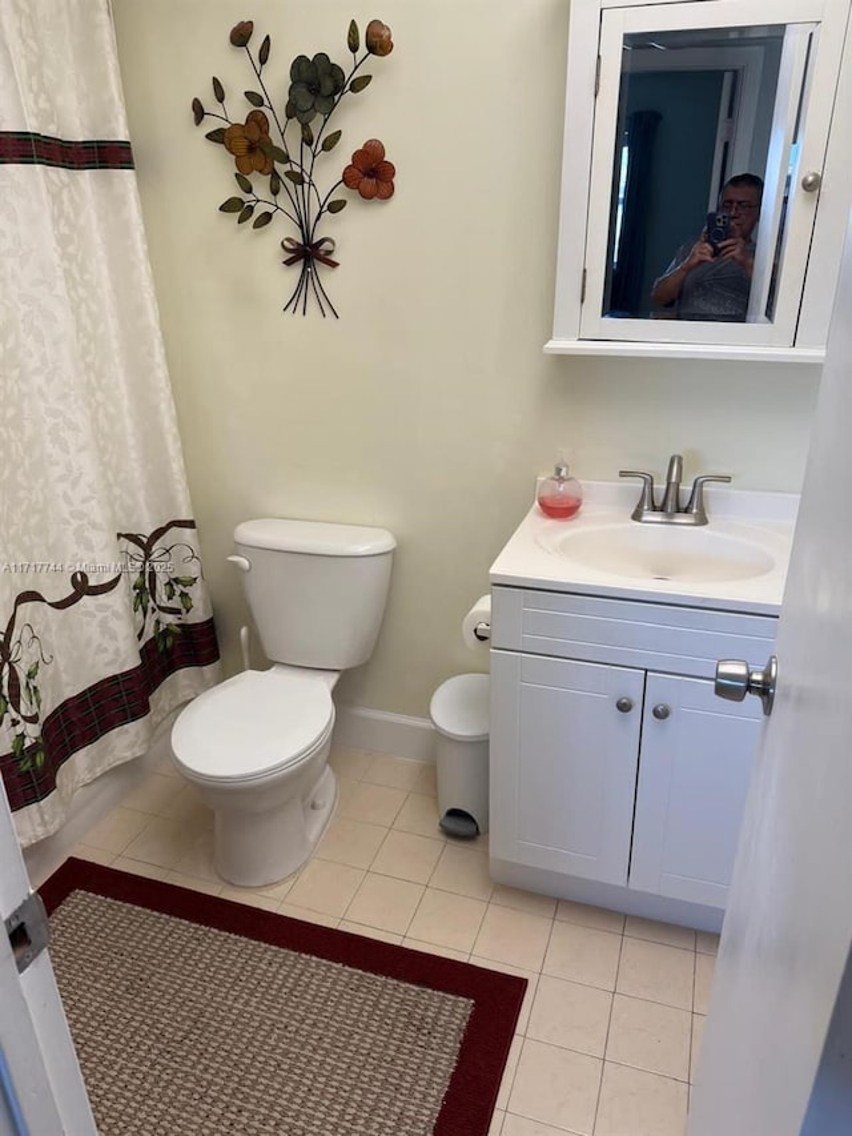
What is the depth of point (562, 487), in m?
1.800
